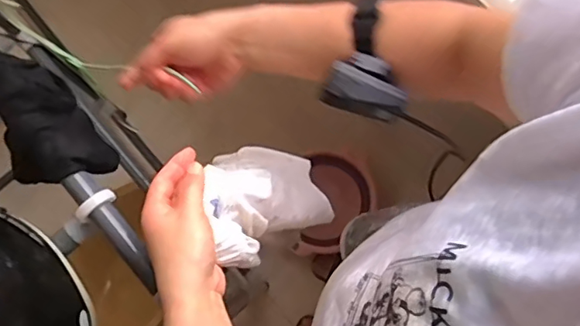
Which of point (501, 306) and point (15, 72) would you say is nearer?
point (501, 306)

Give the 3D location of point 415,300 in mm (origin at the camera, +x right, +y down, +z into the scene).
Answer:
(68, 75, 289)

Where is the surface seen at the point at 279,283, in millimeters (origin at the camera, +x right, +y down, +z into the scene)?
(-30, 328, 1451)

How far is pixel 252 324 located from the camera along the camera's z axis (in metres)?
1.417

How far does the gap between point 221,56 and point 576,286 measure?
373 mm

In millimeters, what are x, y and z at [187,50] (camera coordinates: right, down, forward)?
(-96, -106, 502)

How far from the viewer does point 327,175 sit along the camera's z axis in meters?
1.581

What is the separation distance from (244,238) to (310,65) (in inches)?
6.70

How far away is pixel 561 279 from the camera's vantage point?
218 mm

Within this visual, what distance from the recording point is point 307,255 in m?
1.395

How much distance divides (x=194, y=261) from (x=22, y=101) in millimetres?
256

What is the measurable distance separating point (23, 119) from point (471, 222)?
424mm

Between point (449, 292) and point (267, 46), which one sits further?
point (267, 46)

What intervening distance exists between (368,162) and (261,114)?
0.322m

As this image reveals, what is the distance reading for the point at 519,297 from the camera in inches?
9.35

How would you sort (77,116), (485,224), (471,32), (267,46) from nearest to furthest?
(485,224) < (471,32) < (267,46) < (77,116)

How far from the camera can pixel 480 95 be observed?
446mm

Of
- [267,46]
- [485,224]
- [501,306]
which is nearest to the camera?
[501,306]

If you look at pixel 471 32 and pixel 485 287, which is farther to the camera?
pixel 471 32

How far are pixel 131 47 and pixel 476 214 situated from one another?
236.4 centimetres

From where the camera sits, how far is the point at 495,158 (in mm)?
304

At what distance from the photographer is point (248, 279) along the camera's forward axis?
1.406 metres

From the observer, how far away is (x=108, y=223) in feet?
1.647
